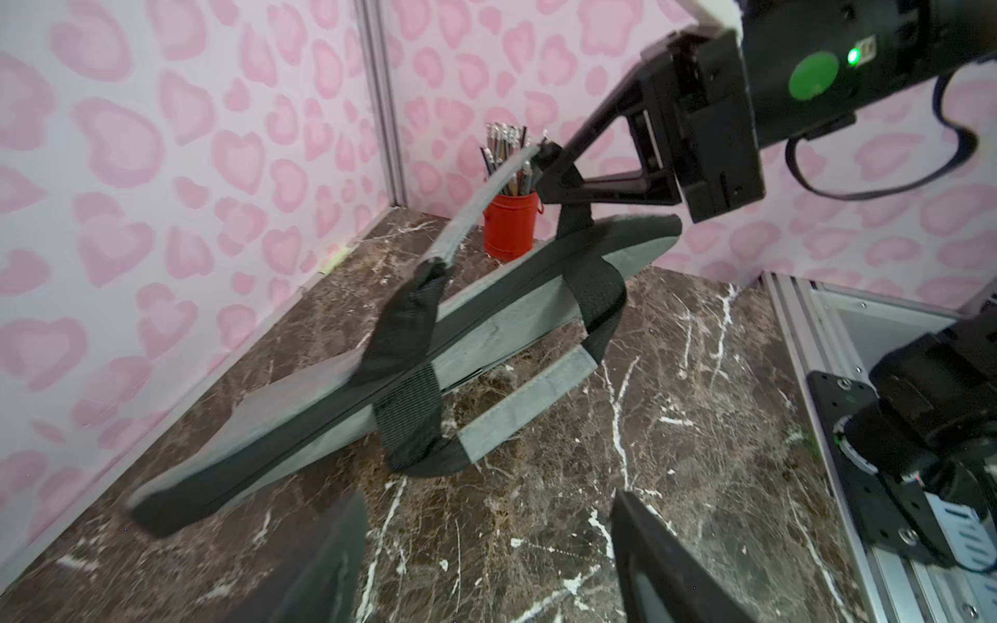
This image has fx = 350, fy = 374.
Question: quick check: the grey laptop bag located at [323, 410] left or right of the tool tip
Answer: left

Question: How much more forward travel do the fingers need to be level with the grey laptop bag located at [323, 410] in centimetres? Roughly is fine.
Answer: 8

